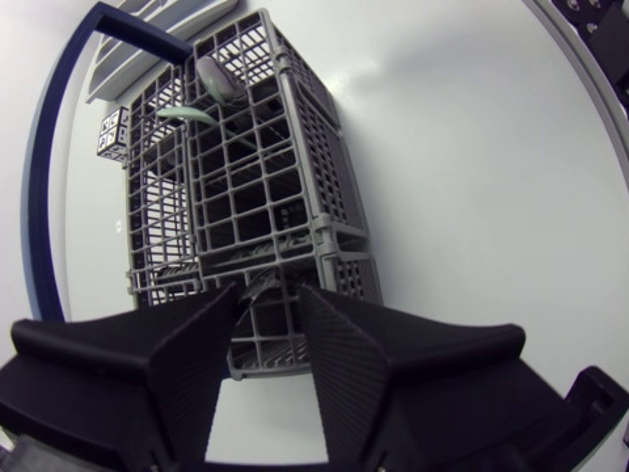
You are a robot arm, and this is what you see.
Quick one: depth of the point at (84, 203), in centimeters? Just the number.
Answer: 45.2
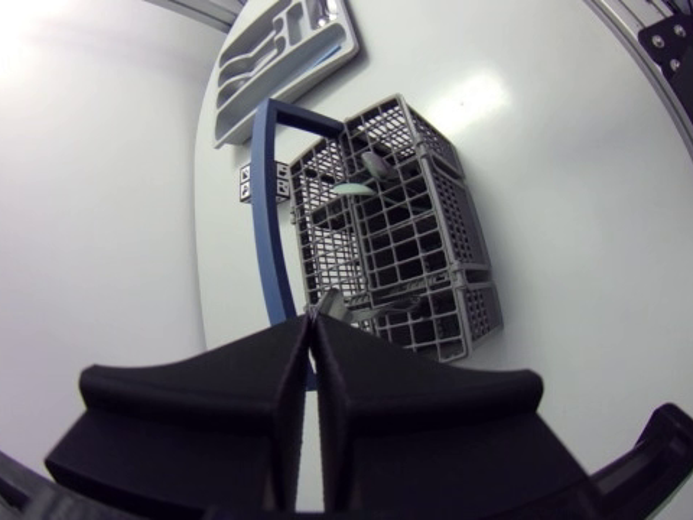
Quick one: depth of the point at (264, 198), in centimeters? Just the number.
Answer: 19.4
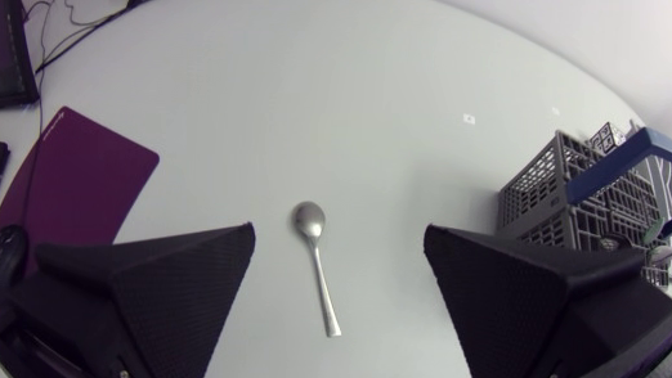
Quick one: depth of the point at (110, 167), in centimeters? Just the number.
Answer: 26.7
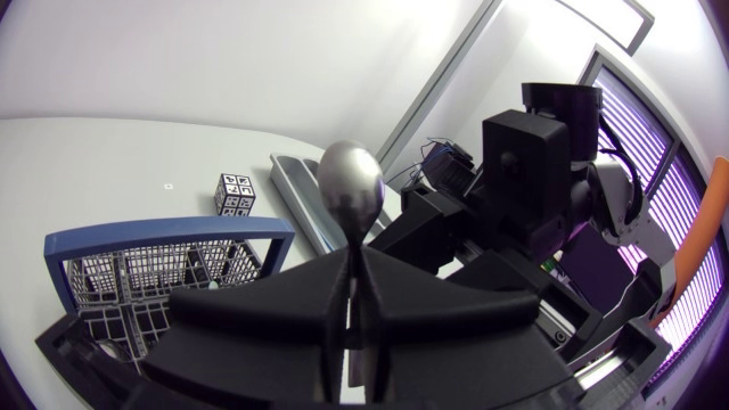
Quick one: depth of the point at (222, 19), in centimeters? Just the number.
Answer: 48.2
